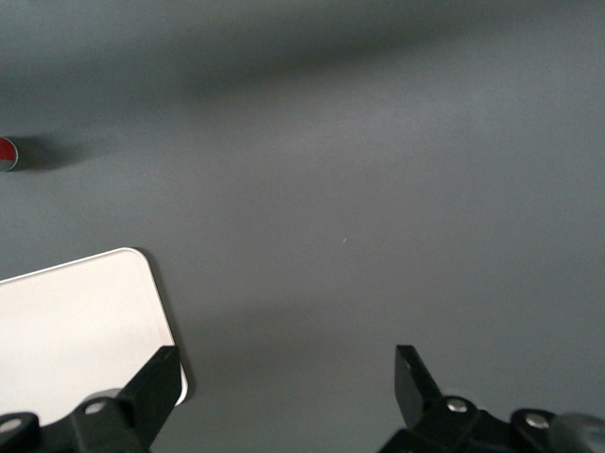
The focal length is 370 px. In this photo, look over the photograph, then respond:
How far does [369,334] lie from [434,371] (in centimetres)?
12.3

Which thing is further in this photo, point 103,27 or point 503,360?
point 503,360

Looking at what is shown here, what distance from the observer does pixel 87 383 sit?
585 millimetres

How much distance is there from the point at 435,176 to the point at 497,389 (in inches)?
14.24

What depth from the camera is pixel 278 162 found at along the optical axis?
54.9cm

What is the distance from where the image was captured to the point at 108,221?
559 mm

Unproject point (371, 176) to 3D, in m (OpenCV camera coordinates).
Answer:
(0.098, -0.076, 0.551)

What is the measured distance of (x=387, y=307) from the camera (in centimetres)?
57.1

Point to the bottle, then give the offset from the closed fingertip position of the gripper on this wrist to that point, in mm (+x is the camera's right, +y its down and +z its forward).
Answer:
(6, 153), offset (-429, -161, 372)

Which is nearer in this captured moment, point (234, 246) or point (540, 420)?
point (540, 420)

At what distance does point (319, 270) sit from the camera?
1.855 feet

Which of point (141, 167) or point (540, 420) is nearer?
point (540, 420)

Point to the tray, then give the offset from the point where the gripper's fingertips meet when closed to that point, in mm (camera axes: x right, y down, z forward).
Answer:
(90, 316), offset (-334, 89, 419)

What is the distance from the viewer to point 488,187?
1.812ft

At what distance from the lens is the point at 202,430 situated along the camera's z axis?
0.593 meters

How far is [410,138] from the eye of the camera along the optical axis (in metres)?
0.545

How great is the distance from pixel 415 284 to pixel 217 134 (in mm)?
380

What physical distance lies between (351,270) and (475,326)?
0.719 ft

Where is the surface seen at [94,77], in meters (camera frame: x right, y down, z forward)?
(-0.317, -0.223, 0.537)
